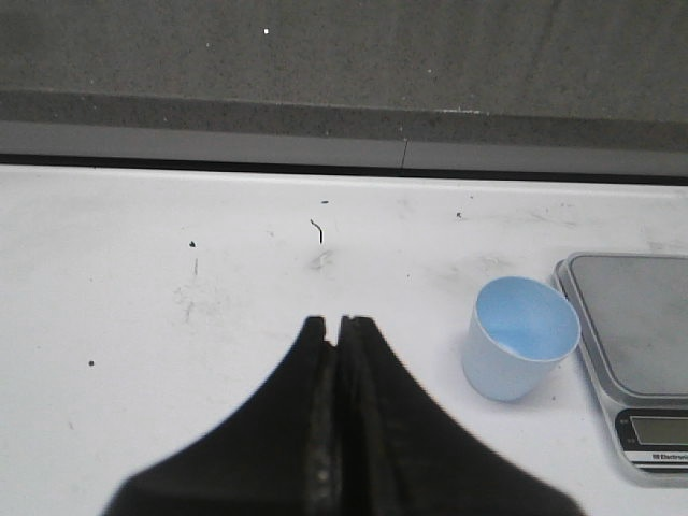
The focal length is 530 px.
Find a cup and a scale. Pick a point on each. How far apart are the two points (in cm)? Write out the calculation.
Cup: pixel (519, 337), depth ≈ 45.0 cm
Scale: pixel (633, 343), depth ≈ 43.1 cm
Gap in the image plane ≈ 8.5 cm
Depth gap = 45.0 - 43.1 = 1.9 cm
Distance = √(gap in the image plane² + depth gap²) = √(8.5² + 1.9²) = 8.7 cm
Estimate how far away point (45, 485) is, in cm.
36.3
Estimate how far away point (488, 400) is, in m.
0.43
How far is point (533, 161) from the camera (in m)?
0.61
